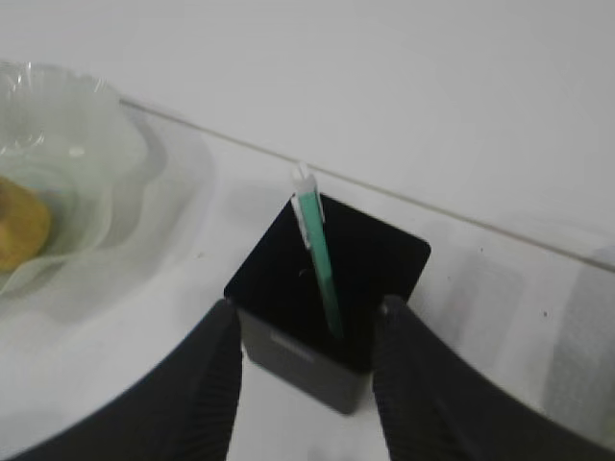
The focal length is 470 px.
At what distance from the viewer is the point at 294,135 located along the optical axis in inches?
15.87

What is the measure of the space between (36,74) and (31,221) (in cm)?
13.3

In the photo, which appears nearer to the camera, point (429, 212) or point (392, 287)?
point (392, 287)

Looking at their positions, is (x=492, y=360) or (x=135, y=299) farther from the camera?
(x=135, y=299)

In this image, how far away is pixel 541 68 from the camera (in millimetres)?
440

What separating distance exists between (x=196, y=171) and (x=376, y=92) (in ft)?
0.578

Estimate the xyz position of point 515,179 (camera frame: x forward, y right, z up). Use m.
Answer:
(0.370, 0.161, 0.026)

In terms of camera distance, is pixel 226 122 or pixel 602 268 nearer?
pixel 602 268

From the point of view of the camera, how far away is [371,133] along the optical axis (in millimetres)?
401

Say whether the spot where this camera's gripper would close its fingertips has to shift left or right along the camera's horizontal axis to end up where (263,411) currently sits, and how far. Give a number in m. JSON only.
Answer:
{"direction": "left", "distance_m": 0.026}

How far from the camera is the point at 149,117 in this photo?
1.374 feet

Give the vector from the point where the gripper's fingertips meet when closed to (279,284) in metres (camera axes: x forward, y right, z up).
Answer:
(0.104, -0.013, -0.009)

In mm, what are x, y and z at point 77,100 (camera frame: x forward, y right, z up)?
(372, -182, 88)

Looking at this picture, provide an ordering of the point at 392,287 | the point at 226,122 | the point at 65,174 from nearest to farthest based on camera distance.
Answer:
1. the point at 392,287
2. the point at 65,174
3. the point at 226,122

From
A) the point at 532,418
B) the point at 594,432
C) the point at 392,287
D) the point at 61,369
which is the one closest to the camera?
the point at 532,418

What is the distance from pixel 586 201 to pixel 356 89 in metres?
0.209

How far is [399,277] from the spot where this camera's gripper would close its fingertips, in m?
0.108

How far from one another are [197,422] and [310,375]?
0.167 m

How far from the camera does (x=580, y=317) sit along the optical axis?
30.8 centimetres

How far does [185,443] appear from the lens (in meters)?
0.070

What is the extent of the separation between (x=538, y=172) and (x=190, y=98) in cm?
30.3

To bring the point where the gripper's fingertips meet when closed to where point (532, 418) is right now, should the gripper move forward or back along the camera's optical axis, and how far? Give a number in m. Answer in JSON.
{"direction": "back", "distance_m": 0.052}

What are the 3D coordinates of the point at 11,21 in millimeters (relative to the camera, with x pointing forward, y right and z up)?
(504, -317, 203)

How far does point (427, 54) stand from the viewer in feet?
1.496

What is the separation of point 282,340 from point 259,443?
98mm

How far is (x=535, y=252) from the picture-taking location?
335 millimetres

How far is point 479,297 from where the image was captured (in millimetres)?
316
